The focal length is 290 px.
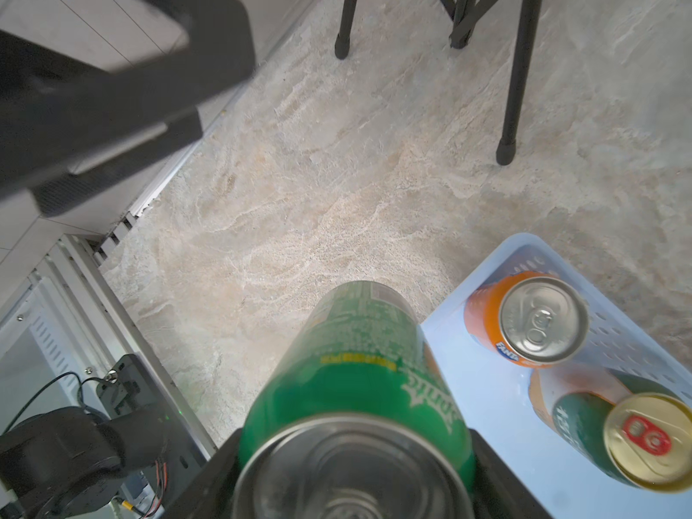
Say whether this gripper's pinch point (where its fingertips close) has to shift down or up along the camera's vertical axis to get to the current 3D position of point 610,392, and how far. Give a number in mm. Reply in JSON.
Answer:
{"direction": "down", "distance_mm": 25}

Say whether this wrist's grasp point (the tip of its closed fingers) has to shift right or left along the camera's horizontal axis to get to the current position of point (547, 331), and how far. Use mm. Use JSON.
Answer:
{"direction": "right", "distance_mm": 132}

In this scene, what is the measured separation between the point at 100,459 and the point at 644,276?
54.9cm

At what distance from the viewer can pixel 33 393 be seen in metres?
0.435

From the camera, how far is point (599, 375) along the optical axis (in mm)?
197

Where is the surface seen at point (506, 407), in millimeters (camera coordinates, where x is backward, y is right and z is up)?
(-285, 163, -140)

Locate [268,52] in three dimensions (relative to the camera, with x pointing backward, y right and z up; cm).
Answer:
(-43.0, -10.9, 27.3)

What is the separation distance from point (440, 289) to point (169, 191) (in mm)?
398

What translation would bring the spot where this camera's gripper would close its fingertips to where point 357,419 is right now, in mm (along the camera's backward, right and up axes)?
(32, -1, 23)

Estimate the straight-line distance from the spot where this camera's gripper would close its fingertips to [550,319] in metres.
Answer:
0.167

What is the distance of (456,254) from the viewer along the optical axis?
0.324 metres

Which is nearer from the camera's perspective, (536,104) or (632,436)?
(632,436)

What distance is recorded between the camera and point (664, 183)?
0.935 ft

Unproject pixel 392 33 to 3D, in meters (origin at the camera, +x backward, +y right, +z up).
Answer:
(-0.386, 0.060, 0.269)

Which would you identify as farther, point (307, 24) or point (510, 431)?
point (307, 24)

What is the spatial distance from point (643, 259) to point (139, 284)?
1.988 ft

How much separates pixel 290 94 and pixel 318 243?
0.657ft

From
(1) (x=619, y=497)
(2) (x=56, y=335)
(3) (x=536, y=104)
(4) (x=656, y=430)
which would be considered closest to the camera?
(4) (x=656, y=430)

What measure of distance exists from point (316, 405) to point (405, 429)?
0.020 m

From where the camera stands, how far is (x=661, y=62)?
0.303 m

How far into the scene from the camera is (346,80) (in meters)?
0.392

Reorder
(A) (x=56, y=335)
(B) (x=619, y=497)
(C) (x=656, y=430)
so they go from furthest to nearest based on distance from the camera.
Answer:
(A) (x=56, y=335)
(B) (x=619, y=497)
(C) (x=656, y=430)

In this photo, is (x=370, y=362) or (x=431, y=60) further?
(x=431, y=60)

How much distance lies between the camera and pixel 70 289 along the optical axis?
1.468ft

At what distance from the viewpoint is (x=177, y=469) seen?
1.154 feet

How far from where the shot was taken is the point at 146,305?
1.358 ft

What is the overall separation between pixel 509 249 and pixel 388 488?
8.53 inches
